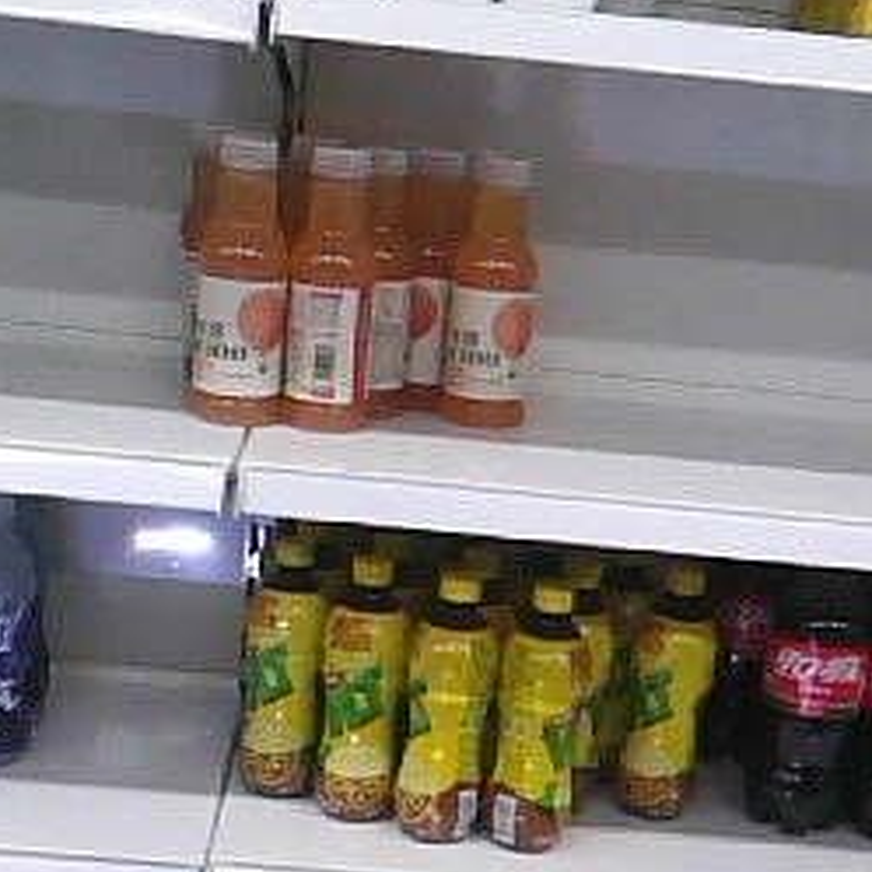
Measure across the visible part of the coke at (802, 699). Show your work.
True size ~ 7.6 cm
Endpoints: (763, 693), (859, 709)
Size in pixels = sqrt((859 - 763)**2 + (709 - 693)**2) = 97 px
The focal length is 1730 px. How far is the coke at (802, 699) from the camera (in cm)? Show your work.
Distance from the camera = focal length * true size / size in pixels = 1730 * 7.6 / 97 = 135.5 cm
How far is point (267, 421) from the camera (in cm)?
125.9
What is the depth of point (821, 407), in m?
1.486
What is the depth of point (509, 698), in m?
1.284
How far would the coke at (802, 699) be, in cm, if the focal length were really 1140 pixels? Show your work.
Distance from the camera = focal length * true size / size in pixels = 1140 * 7.6 / 97 = 89.3 cm
